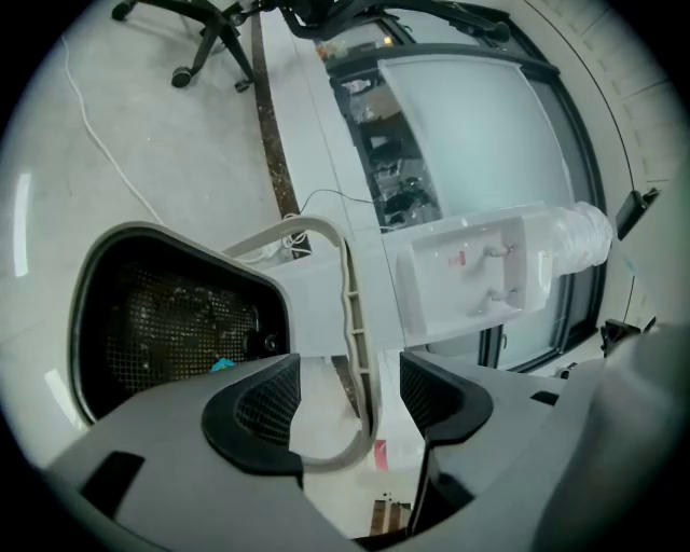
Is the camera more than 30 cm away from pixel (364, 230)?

yes

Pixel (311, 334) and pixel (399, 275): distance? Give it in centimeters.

29.0

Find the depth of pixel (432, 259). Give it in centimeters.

35.9

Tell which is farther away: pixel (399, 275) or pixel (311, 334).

pixel (311, 334)

